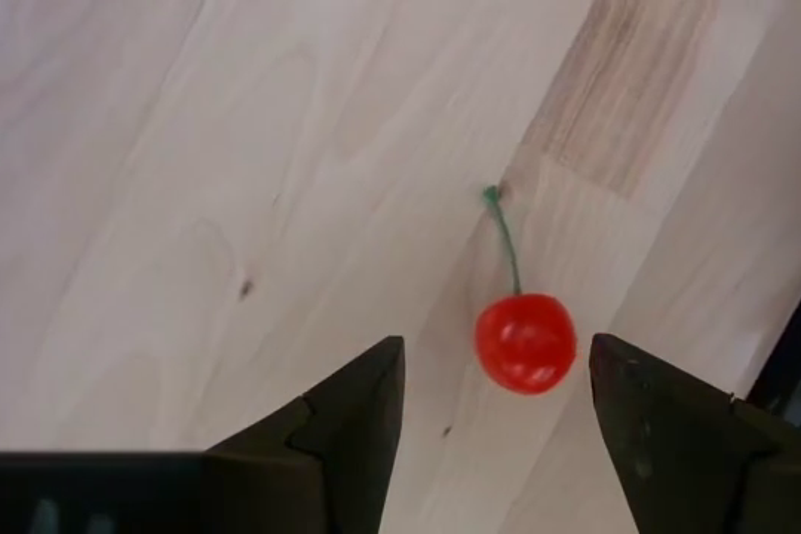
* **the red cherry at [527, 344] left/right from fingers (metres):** 0.011 right
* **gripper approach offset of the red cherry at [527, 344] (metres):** 0.009
